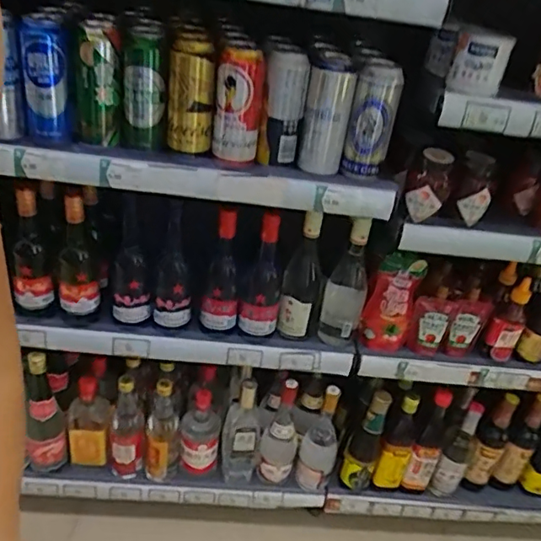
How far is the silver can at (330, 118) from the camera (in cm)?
78.7
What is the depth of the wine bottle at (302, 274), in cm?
93.1
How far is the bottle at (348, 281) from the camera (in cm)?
94.3
